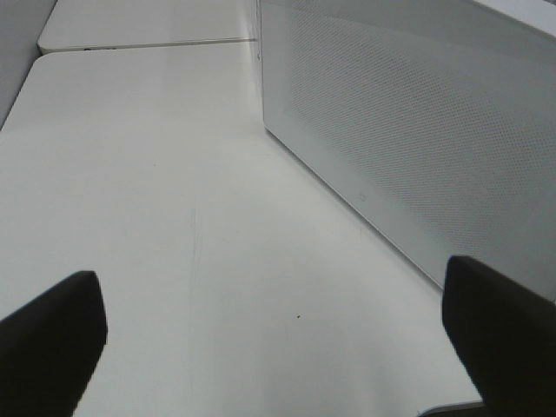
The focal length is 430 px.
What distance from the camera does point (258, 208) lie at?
0.47 metres

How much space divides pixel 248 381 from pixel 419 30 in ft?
0.96

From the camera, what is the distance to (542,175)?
260 mm

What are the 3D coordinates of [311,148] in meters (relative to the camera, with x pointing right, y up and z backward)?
(0.039, 0.045, -0.474)

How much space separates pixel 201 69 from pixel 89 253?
0.34 metres

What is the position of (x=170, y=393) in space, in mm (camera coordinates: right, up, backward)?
(-84, -162, -344)

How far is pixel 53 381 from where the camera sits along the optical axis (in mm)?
96

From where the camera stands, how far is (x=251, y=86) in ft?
2.04

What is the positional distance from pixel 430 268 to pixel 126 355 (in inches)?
10.99

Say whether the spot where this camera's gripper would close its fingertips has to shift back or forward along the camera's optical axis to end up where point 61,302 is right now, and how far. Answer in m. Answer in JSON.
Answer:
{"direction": "back", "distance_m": 0.022}

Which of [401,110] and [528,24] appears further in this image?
[401,110]

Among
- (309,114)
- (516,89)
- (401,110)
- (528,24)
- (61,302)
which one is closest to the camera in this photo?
(61,302)

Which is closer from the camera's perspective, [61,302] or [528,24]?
[61,302]

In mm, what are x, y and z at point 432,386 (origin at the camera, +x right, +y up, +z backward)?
(124, -156, -344)

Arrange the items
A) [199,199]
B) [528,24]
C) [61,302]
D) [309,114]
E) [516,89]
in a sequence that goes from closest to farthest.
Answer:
[61,302], [528,24], [516,89], [309,114], [199,199]

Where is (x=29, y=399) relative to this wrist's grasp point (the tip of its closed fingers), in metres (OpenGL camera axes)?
(-0.050, -0.010, 0.034)

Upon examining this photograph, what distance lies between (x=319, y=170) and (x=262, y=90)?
11.6cm

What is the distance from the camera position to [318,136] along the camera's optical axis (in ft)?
1.47

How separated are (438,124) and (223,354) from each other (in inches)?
9.89

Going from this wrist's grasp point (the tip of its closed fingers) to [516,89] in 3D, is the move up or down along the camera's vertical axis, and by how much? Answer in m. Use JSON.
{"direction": "up", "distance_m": 0.089}

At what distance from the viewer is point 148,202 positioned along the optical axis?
0.48m

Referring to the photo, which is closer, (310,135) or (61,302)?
(61,302)

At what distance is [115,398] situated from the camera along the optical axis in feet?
1.12

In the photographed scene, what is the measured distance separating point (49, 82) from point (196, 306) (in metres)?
0.44

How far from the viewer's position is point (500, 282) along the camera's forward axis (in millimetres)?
101

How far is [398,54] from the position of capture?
0.31 metres

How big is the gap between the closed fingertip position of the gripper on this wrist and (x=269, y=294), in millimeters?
287
